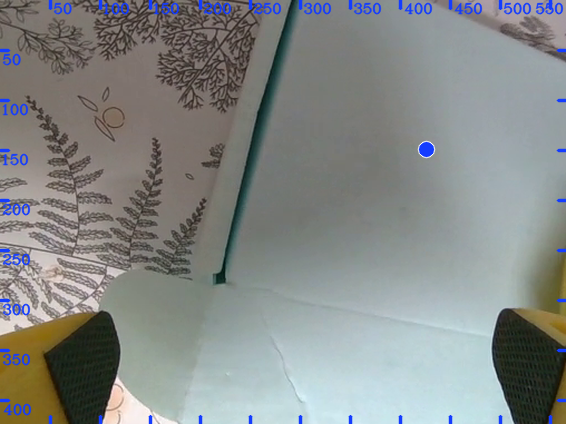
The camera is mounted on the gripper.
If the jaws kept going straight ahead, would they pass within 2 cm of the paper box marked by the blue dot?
Nope.

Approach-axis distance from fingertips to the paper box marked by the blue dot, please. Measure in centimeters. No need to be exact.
6

